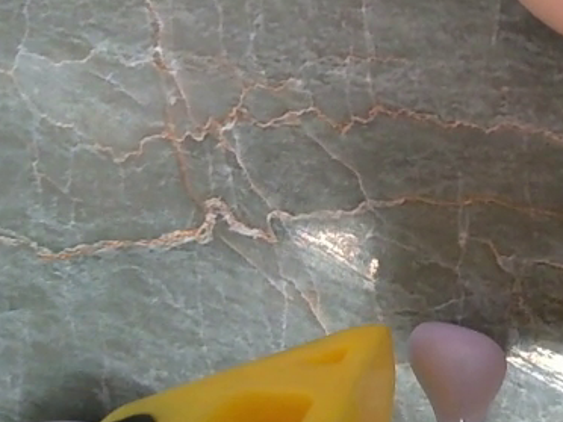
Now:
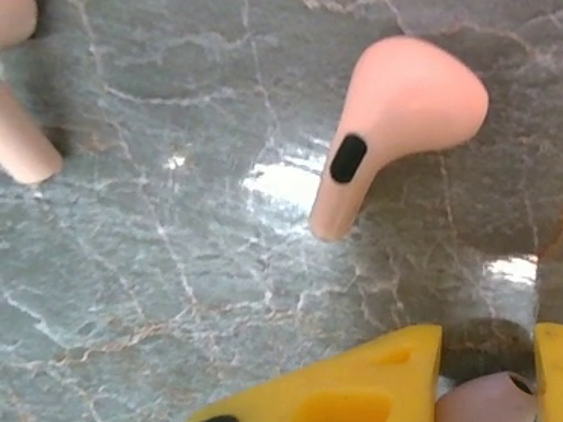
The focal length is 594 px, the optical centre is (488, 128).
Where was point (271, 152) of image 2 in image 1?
out of view
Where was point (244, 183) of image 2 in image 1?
out of view
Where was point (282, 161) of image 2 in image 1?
out of view
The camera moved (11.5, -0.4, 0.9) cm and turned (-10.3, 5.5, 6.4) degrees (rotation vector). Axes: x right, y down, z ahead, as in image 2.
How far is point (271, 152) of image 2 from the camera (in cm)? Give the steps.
Match in image 1: out of view, so can't triangulate
Depth ~ 8.3 cm
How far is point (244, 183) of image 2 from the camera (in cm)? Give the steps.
Match in image 1: out of view, so can't triangulate
Depth ~ 8.5 cm
